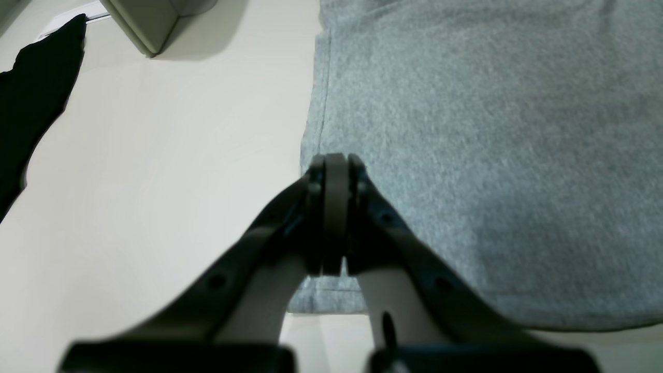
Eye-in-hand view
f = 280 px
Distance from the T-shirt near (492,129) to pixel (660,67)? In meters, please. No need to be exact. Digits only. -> 0.14
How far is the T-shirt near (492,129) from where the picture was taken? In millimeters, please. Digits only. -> 236
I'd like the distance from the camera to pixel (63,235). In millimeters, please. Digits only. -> 291
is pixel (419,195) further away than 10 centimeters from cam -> Yes
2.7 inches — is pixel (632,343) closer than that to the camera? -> No
